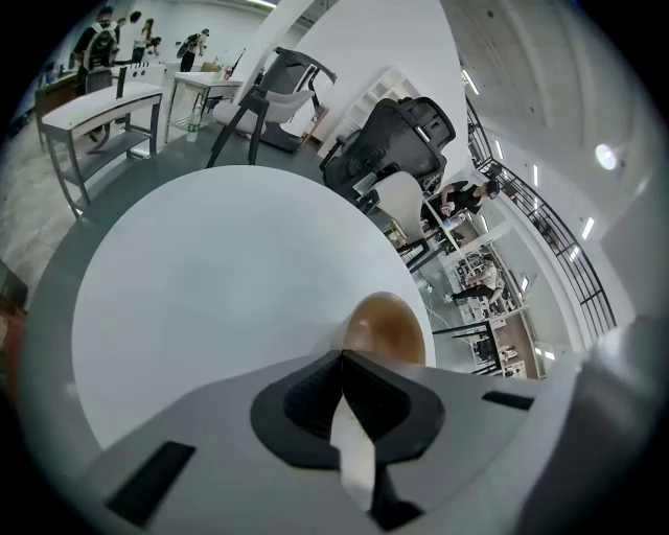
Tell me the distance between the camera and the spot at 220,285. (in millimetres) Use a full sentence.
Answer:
The camera is separated from the spot at 220,285 by 121 mm.
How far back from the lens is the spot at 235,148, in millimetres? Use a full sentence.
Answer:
The distance from the camera to the spot at 235,148 comes out to 1130 mm.
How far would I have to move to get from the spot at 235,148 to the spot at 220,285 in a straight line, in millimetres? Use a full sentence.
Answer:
A straight line from the spot at 235,148 to the spot at 220,285 would be 1772 mm long.
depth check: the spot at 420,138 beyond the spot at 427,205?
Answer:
Nope
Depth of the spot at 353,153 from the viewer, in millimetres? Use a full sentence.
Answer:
The range from the camera to the spot at 353,153 is 836 mm.
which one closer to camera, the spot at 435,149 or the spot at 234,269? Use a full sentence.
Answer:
Looking at the spot at 435,149 and the spot at 234,269, the camera sits closer to the spot at 234,269.
